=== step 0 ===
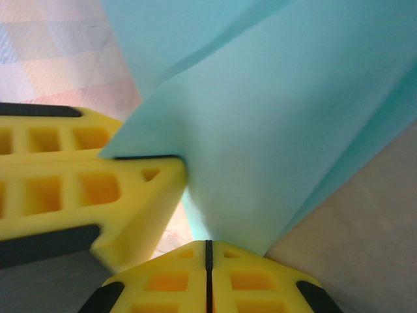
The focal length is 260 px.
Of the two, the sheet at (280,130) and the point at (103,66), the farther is the point at (103,66).
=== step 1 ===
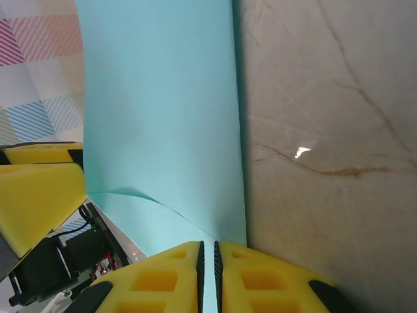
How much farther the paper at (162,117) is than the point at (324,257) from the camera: 28 millimeters.
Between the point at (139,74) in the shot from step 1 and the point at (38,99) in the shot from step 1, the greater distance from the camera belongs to the point at (38,99) in the shot from step 1.
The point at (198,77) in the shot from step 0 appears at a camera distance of 69 millimeters.
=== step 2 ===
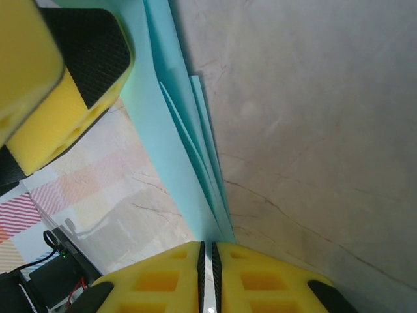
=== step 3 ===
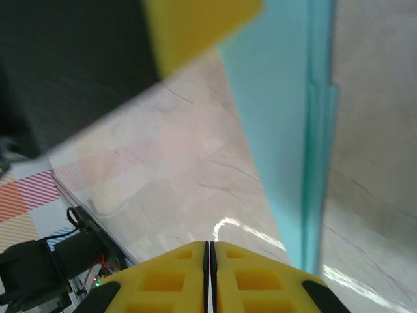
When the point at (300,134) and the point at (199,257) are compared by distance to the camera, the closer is the point at (199,257).
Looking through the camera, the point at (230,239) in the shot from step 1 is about 91 millimeters away.
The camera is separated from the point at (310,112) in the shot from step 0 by 51 millimeters.
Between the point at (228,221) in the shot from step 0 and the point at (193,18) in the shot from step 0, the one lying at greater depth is the point at (228,221) in the shot from step 0.
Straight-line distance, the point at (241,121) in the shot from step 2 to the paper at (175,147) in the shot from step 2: 27 millimeters.
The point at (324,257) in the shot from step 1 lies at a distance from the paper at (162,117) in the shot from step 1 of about 65 millimeters.
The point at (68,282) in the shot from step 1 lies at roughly 396 millimeters from the camera.
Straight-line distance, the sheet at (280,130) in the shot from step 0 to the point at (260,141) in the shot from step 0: 7 millimeters.
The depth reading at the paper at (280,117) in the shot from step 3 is 101 millimeters.
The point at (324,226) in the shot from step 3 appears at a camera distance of 102 millimeters.
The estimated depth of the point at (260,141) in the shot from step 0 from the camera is 63 millimeters.
